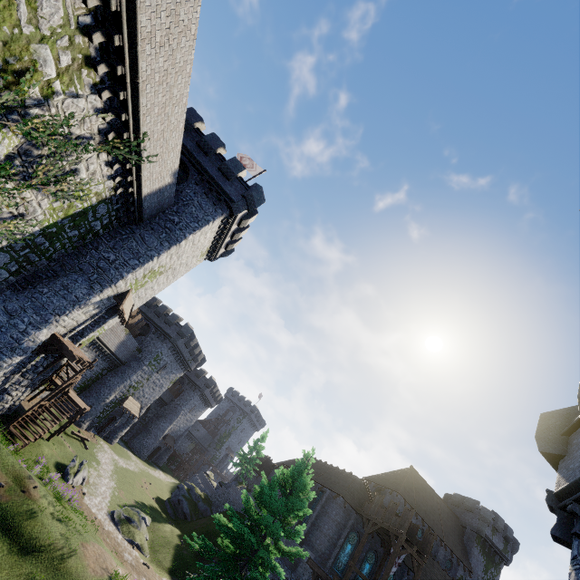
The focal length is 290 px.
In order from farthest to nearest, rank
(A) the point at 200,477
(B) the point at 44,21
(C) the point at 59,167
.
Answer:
1. (A) the point at 200,477
2. (C) the point at 59,167
3. (B) the point at 44,21

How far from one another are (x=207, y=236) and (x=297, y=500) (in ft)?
64.1

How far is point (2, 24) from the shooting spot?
722 centimetres

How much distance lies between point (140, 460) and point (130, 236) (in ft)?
149

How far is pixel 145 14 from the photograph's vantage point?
8.93m

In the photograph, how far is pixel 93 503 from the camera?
22359 mm

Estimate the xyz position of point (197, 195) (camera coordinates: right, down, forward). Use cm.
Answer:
(-706, -720, 2205)

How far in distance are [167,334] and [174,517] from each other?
2295cm

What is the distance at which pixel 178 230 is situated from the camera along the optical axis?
20.6 metres

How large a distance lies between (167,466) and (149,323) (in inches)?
1527

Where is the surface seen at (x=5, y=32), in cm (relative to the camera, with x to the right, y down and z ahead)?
(-723, -656, 738)

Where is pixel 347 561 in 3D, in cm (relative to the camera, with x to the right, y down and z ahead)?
(595, 2805, 2997)

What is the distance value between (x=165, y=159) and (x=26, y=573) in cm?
1948

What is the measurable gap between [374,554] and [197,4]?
4560 cm

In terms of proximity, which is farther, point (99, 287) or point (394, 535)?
point (394, 535)

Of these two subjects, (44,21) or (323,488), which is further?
(323,488)

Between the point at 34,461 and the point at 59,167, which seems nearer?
the point at 59,167

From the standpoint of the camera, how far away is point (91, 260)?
17.7 metres

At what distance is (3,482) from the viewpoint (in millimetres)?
13680

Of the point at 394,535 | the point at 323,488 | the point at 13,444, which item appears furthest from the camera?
the point at 323,488

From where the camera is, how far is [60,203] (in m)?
13.5

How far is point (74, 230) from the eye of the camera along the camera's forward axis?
629 inches

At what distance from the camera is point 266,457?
54.4m
